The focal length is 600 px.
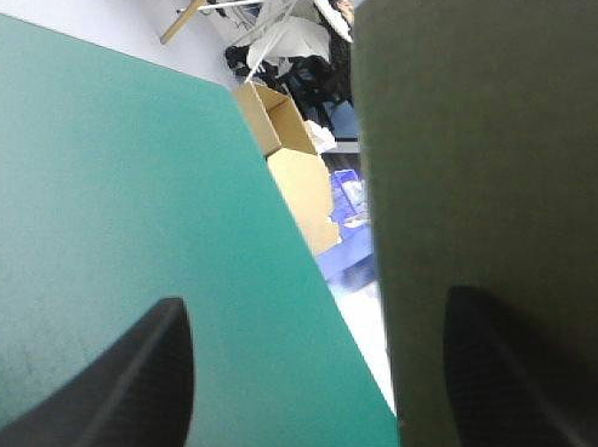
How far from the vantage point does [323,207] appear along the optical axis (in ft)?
5.776

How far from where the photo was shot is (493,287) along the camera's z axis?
0.116 meters

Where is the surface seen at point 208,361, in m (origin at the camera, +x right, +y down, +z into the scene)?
(-0.080, 0.121, 0.541)

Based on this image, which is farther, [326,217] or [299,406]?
[326,217]

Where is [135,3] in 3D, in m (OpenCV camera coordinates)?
(-0.844, -1.140, 3.050)

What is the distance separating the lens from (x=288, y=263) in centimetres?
80.2

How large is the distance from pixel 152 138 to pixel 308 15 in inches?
143.66

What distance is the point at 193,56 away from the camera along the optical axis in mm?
3476

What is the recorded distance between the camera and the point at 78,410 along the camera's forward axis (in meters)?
0.082

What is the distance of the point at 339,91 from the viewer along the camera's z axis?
13.479 feet

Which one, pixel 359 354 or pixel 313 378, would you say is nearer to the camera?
pixel 313 378

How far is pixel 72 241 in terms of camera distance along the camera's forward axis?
0.460 m

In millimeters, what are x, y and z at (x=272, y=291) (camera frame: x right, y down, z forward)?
(-32, 80, 722)

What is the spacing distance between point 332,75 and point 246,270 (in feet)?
11.456

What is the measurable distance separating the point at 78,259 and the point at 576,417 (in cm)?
43.3

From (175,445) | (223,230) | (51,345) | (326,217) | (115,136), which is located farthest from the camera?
(326,217)

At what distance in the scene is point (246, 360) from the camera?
596 millimetres

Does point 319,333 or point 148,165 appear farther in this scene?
point 319,333

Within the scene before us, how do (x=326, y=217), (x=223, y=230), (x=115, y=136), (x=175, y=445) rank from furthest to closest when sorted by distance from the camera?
(x=326, y=217) > (x=223, y=230) > (x=115, y=136) > (x=175, y=445)

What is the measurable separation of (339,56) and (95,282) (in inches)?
145.43

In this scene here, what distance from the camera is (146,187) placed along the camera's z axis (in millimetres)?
587

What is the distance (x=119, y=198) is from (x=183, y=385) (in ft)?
1.481

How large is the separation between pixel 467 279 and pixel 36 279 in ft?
1.184
